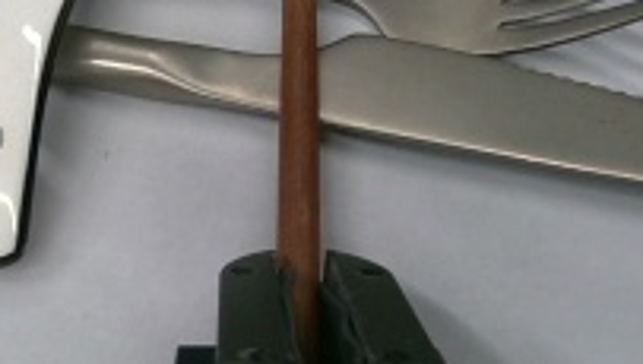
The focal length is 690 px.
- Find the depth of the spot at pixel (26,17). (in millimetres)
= 119
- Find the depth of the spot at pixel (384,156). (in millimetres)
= 124
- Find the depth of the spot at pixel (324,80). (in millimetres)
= 129
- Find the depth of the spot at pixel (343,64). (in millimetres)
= 130
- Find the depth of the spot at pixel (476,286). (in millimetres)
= 114
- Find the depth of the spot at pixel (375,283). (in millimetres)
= 87
